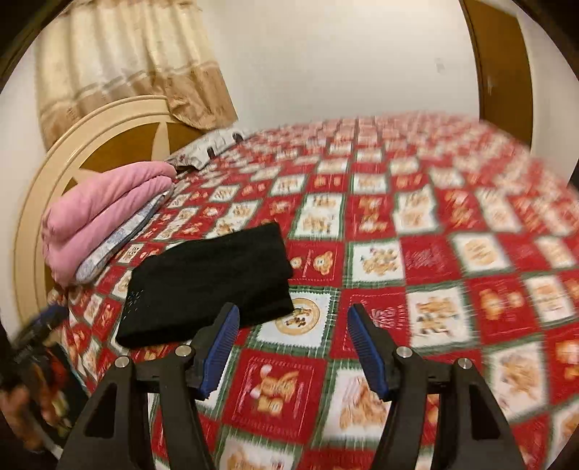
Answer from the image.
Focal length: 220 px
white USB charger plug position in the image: Not visible
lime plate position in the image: No lime plate in view
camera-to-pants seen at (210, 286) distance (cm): 26.7
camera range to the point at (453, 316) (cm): 19.2
